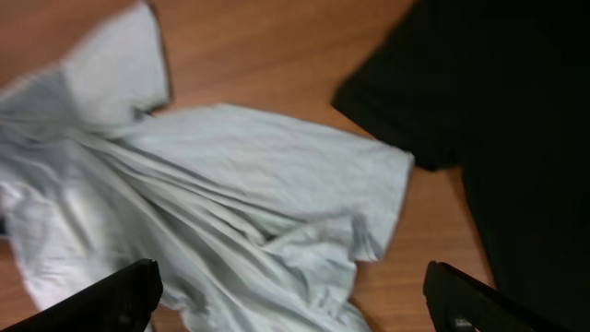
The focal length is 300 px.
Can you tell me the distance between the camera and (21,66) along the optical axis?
49.9cm

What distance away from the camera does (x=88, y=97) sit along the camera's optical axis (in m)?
0.454

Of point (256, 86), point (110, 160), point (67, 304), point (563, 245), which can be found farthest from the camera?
point (110, 160)

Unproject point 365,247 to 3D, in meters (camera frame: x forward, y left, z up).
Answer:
(0.328, -0.080, -0.091)

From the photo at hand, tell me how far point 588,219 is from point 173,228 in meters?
0.452

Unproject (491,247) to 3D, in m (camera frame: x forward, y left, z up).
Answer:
(0.293, -0.198, -0.082)

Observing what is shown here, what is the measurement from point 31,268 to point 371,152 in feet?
1.814

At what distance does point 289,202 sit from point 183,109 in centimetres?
19.2

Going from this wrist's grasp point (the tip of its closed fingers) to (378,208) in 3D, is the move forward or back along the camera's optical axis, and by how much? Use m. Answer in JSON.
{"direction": "forward", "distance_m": 0.232}

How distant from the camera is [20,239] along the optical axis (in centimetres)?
47.9

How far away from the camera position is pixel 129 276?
77 millimetres

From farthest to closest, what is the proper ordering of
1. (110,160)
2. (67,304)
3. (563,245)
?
(110,160) > (563,245) > (67,304)

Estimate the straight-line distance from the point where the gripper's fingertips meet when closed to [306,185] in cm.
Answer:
25.7

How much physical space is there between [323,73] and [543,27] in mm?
218

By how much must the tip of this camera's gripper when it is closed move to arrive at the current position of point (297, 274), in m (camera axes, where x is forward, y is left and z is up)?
(0.253, -0.006, -0.092)

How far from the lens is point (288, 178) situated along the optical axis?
35.7 cm

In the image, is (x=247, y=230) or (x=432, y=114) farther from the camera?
(x=247, y=230)

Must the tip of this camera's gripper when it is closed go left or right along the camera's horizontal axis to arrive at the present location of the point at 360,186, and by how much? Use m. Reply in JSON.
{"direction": "right", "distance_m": 0.077}

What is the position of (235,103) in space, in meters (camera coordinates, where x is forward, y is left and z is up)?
(0.382, 0.072, 0.078)

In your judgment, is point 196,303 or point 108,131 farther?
point 108,131

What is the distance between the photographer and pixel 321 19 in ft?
1.162

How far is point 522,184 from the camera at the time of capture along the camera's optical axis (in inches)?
11.38

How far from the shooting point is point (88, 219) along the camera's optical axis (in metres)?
0.443

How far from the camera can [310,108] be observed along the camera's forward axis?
0.354m

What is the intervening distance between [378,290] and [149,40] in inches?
17.50

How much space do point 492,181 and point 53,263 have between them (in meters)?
0.611

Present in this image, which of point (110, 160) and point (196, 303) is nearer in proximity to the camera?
point (196, 303)
